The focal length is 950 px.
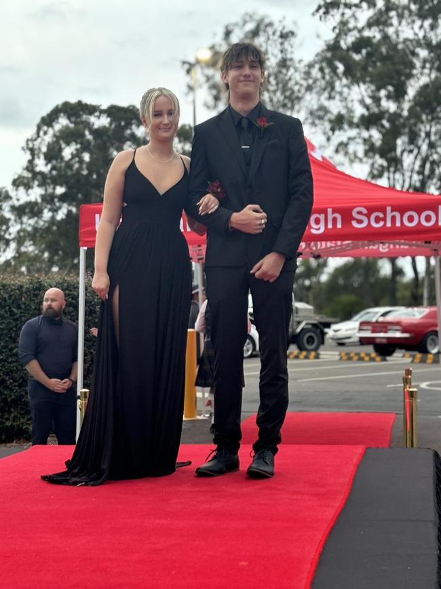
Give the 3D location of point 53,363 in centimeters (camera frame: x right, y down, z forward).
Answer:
(-139, 57, 784)

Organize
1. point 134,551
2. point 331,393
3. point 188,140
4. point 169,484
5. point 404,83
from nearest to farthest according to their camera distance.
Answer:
1. point 134,551
2. point 169,484
3. point 331,393
4. point 404,83
5. point 188,140

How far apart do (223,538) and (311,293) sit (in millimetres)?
67682

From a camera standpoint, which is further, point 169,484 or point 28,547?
point 169,484

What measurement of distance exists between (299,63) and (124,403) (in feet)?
119

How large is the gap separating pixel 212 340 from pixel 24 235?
4147 centimetres

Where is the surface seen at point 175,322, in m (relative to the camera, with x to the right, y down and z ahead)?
(-0.21, 0.13, 4.42)

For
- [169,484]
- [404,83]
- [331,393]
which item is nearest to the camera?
[169,484]

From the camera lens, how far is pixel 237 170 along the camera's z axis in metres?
4.34

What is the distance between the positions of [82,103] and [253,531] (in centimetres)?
4286

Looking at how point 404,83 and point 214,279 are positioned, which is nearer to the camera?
point 214,279

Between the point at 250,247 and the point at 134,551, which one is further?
the point at 250,247

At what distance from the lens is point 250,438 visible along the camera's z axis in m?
7.89

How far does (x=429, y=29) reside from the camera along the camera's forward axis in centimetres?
3531

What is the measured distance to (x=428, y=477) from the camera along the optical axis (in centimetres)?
397

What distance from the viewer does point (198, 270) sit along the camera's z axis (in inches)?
437

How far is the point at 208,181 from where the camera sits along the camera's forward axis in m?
4.40

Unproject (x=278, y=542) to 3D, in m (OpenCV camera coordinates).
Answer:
(0.18, 0.78, 2.97)

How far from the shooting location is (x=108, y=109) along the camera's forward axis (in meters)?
44.5

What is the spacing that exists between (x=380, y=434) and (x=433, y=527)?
197 inches

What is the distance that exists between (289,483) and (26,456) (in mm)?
1652

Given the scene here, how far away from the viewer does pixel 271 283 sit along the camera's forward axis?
4.26 m

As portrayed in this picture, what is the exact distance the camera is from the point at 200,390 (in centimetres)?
1409
